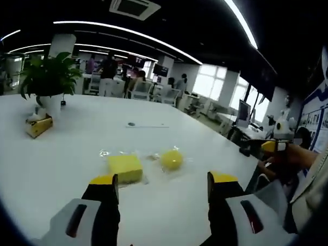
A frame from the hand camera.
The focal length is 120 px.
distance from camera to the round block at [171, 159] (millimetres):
374
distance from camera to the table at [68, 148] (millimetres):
285
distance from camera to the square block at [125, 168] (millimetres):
273
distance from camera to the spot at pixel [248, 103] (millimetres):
3832
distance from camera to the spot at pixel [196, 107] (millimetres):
4950
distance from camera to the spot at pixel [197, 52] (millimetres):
4246
